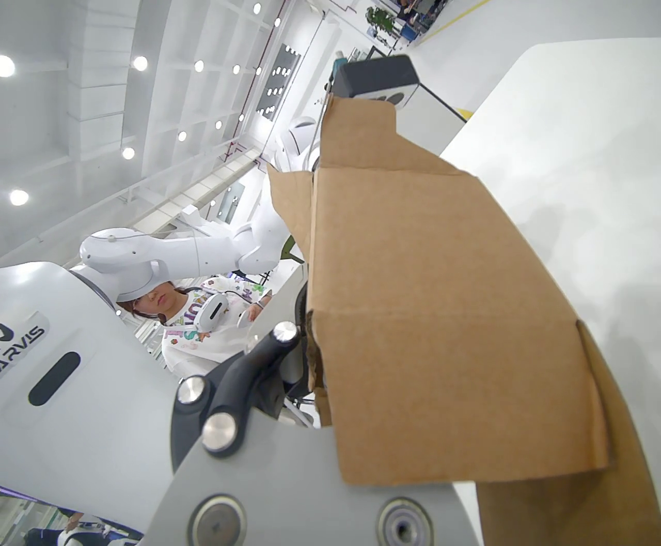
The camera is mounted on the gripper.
Give the pixel coordinates of the carton. -> (439, 321)
Can you tell how far pixel (161, 302) is from the camera (cm)? Tell me briefly. -> About 86 cm from the camera.
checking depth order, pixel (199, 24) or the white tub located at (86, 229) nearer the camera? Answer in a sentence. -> I don't see any white tub in this image.
